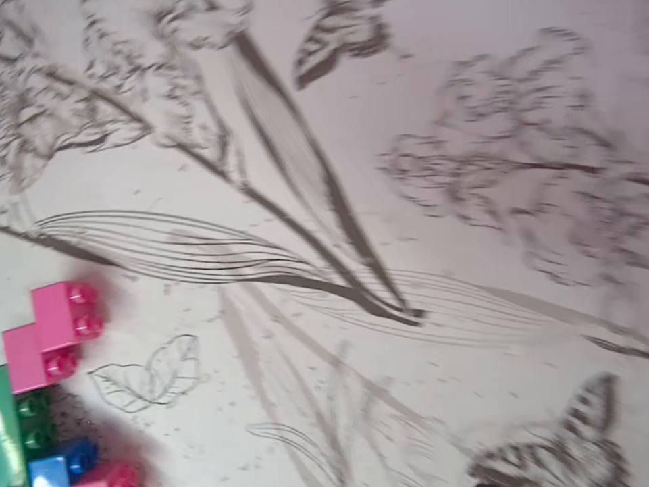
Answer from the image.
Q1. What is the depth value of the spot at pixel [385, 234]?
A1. About 27.2 cm.

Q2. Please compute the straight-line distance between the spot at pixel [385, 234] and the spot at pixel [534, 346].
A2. About 9.9 cm.

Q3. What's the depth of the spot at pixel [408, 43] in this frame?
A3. About 28.6 cm.

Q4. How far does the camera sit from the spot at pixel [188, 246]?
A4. About 26.0 cm.

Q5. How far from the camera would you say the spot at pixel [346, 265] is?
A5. About 26.8 cm.

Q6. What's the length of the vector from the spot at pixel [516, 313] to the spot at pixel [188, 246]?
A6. About 18.9 cm.

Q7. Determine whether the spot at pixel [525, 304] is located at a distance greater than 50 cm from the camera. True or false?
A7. False.

